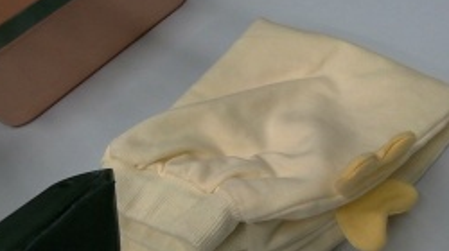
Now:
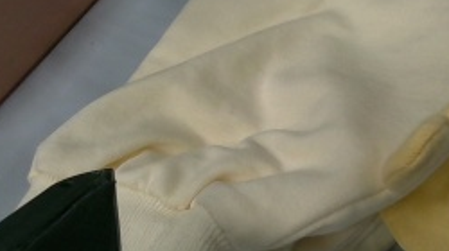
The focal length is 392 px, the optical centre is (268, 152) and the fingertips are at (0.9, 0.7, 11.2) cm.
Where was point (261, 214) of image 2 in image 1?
[261, 198]
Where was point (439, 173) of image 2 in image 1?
[375, 192]
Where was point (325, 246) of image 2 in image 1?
[297, 229]
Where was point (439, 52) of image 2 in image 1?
[388, 117]
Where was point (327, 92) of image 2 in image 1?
[312, 132]
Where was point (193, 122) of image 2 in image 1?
[219, 140]
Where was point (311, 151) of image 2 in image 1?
[295, 167]
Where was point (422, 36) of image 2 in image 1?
[381, 105]
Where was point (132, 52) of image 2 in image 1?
[171, 80]
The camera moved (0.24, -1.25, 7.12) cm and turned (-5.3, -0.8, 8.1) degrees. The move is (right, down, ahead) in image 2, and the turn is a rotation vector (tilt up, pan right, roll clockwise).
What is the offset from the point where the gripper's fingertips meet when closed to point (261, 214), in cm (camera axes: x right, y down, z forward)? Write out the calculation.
Same point in image 1: (261, 198)
Lens distortion: small
With the camera's turn undone = (261, 198) rotated by (5.3, 0.8, -8.1) degrees = (270, 162)
Parallax in y = 162 − 214 = -52 px
Pixels from centre = 162 − 152 = 10 px
Depth = (focal length × move down − pixels from centre × move ahead) ÷ parallax = (392 × (-1.25) − 10 × 7.12) ÷ (-52) = (-490 − 71.2) ÷ (-52) = -561.2 ÷ (-52) = 10.8 cm
Right of the camera = (x − centre x) × depth ÷ focal length = (261 − 268) × 10.8 ÷ 392 = -0.2 cm
Down from the camera = (y − centre y) × depth ÷ focal length = (214 − 152) × 10.8 ÷ 392 = 1.7 cm
From the fingertips = (right, down, depth) − fingertips = (-0.2, 1.7, 10.8) − (0.9, 0.7, 11.2) = (-1.1, 1.0, -0.4) cm
Between the fingers? yes
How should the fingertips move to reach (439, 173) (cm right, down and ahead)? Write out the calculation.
Same point in image 1: (375, 192)
Lens distortion: small
With the camera's turn undone = (375, 192) rotated by (5.3, 0.8, -8.1) degrees = (383, 140)
Parallax in x = 383 − 439 = -56 px
Pixels from centre = 383 − 268 = 115 px
Depth = (focal length × move right − pixels from centre × move ahead) ÷ parallax = (392 × 0.24 − 115 × 7.12) ÷ (-56) = (94.08 − 818.8) ÷ (-56) = -724.72 ÷ (-56) = 12.9 cm
Right of the camera = (x − centre x) × depth ÷ focal length = (439 − 268) × 12.9 ÷ 392 = 5.6 cm
Down from the camera = (y − centre y) × depth ÷ focal length = (173 − 152) × 12.9 ÷ 392 = 0.7 cm
From the fingertips = (right, down, depth) − fingertips = (5.6, 0.7, 12.9) − (0.9, 0.7, 11.2) = (4.7, 0.0, 1.7) cm
Between the fingers? no
